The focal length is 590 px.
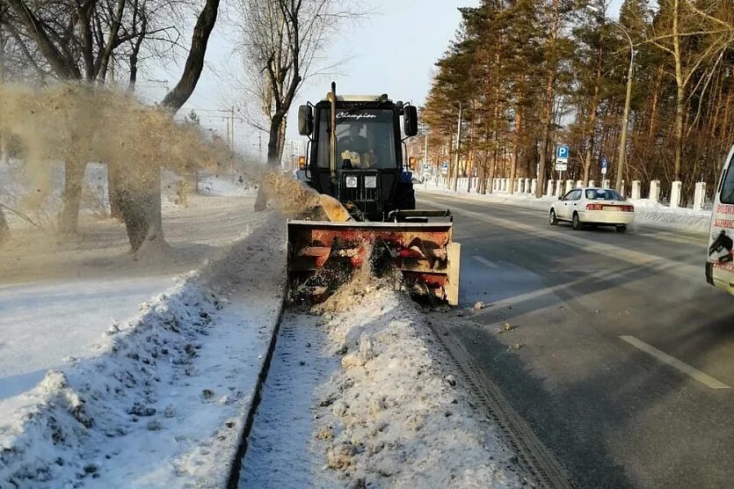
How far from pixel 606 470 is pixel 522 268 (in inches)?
320

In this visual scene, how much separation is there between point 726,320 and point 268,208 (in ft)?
61.1

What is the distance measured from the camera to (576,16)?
44688mm

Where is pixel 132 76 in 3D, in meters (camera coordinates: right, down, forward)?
(-7.72, -5.54, 19.31)

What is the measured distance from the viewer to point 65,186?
8844mm

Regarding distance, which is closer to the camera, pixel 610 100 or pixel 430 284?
pixel 430 284

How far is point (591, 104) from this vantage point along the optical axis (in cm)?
4509

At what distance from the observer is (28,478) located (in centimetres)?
314

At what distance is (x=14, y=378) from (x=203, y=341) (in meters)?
1.86

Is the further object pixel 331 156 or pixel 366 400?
pixel 331 156

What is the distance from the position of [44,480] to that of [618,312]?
7162 mm

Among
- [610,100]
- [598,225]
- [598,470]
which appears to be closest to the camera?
[598,470]

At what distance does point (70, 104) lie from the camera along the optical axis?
28.1 feet

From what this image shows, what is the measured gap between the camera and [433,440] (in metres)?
3.76

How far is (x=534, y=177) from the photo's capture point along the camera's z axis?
221 feet

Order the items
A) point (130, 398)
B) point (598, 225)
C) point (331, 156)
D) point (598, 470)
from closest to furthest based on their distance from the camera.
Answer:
1. point (598, 470)
2. point (130, 398)
3. point (331, 156)
4. point (598, 225)

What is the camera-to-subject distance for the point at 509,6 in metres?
52.1

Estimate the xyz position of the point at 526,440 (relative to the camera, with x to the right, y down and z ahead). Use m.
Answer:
(1.10, 1.36, 4.07)

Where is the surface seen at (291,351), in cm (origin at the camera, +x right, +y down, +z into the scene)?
(-78, 110, 603)

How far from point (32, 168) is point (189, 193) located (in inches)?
93.5

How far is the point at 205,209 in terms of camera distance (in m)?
25.1

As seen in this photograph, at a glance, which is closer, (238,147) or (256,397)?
(256,397)

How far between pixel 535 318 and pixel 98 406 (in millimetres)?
5440
